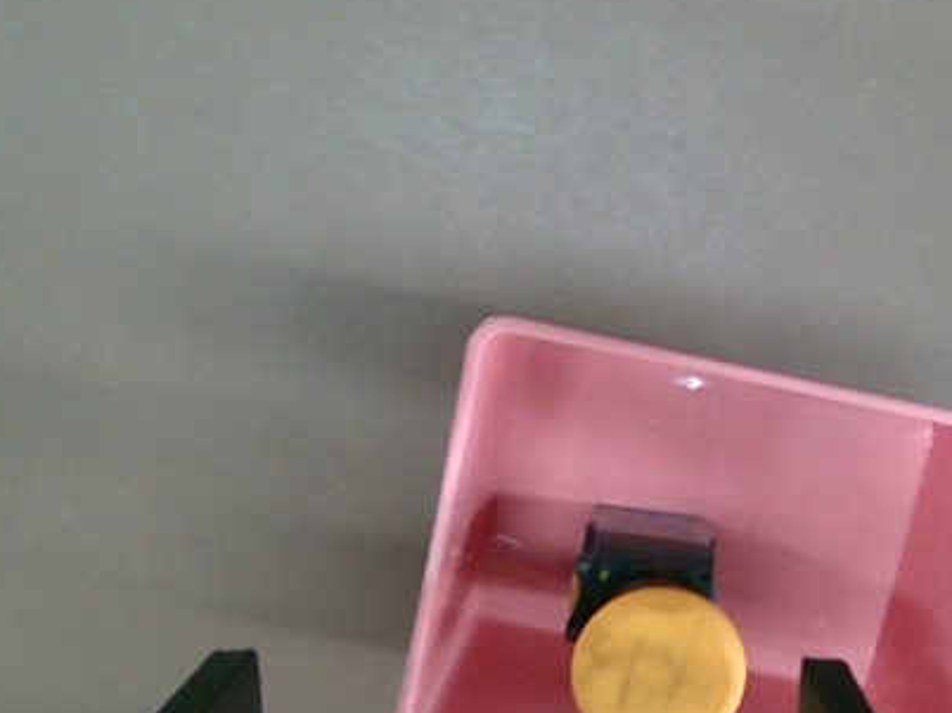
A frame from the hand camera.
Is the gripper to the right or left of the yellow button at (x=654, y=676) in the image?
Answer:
Left.
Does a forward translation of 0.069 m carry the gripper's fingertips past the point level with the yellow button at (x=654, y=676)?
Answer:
Yes.
